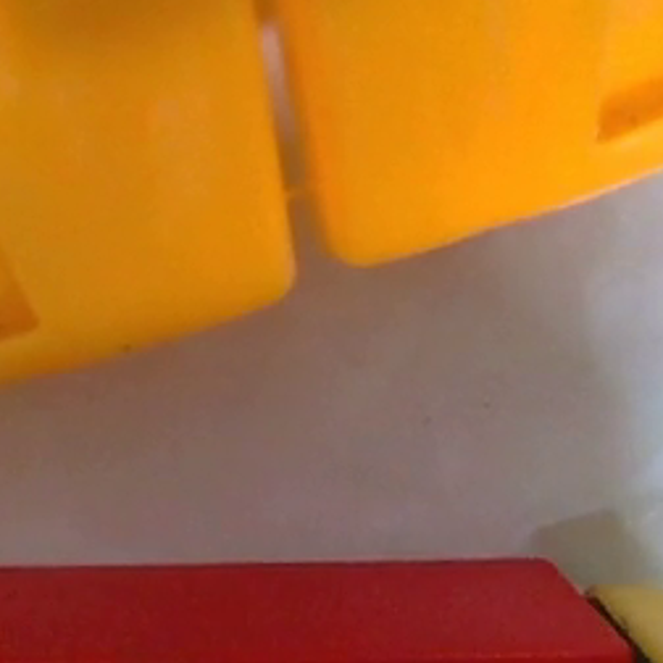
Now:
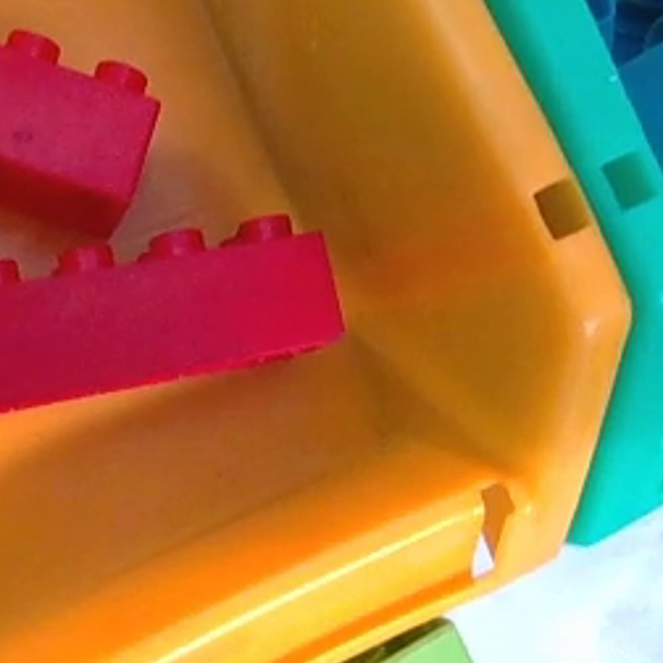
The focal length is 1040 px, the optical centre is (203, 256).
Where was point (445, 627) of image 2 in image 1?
out of view
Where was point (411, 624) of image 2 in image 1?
out of view
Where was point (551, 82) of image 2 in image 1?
out of view
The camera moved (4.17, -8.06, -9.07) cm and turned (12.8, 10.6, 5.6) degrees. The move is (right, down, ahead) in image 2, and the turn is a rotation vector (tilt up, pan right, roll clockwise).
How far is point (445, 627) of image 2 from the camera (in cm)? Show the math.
Match in image 1: out of view, so can't triangulate
Depth by eye: about 17.4 cm
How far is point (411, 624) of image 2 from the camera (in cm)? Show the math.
Match in image 1: out of view, so can't triangulate
Depth by eye: about 17.1 cm
